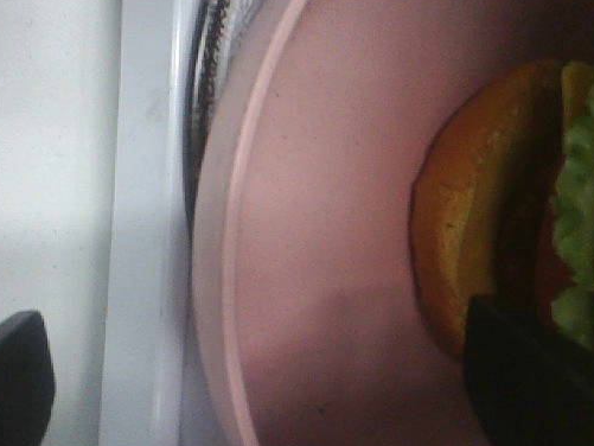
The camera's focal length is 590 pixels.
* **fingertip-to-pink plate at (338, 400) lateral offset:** 1.0 inches to the right.
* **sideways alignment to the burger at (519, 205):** 3.1 inches to the right.
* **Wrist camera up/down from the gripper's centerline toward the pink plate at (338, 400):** Down.
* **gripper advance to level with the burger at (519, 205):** 2.3 inches.
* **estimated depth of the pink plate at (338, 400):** 6.9 inches.
